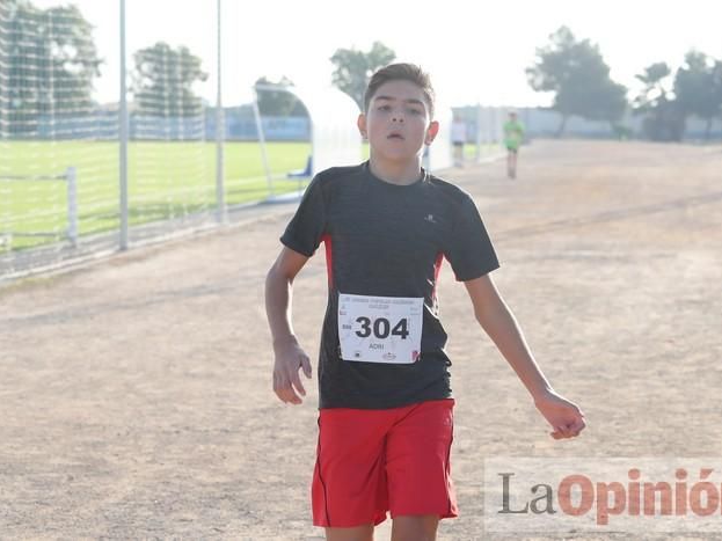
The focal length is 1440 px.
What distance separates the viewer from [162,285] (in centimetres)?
1405

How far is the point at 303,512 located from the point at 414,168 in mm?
2186

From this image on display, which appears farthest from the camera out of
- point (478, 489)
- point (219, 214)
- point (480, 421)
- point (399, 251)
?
point (219, 214)

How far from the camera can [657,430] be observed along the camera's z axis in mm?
7284

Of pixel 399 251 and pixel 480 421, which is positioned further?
pixel 480 421

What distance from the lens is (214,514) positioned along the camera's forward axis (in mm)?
5752

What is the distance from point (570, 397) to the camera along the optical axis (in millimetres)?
8222

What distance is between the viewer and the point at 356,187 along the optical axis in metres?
4.03

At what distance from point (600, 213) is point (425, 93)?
21.2m

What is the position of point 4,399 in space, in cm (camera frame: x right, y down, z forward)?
(-202, 73, 817)

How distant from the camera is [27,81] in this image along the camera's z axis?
19532 millimetres

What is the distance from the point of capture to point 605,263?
16100mm

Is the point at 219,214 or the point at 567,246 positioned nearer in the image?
the point at 567,246

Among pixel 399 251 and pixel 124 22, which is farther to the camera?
pixel 124 22

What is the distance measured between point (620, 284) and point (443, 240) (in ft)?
33.5

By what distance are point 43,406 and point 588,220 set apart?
53.2 feet

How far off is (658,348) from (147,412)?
12.9 ft

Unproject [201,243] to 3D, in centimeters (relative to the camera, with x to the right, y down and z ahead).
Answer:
(-212, -35, 1909)

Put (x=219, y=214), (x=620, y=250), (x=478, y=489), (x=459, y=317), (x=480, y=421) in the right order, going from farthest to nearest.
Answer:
(x=219, y=214) → (x=620, y=250) → (x=459, y=317) → (x=480, y=421) → (x=478, y=489)

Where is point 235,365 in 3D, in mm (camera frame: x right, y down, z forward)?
(-816, 620, 9401)

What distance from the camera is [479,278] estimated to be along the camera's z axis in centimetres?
411

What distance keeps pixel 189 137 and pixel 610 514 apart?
65.2 feet

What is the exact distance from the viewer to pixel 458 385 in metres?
8.69
